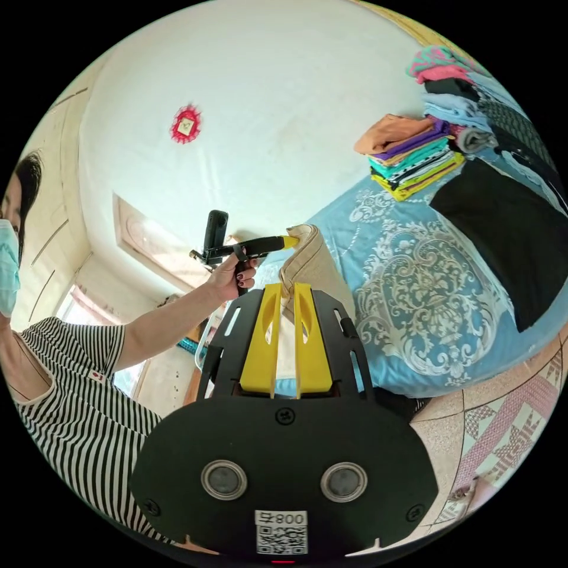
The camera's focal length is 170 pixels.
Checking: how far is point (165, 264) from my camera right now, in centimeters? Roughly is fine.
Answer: 189
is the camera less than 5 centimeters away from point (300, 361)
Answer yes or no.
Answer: No
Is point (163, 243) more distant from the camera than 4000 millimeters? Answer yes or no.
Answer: No
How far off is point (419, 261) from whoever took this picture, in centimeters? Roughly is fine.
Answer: 33
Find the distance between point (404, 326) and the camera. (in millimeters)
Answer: 290
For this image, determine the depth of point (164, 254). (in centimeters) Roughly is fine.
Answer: 172
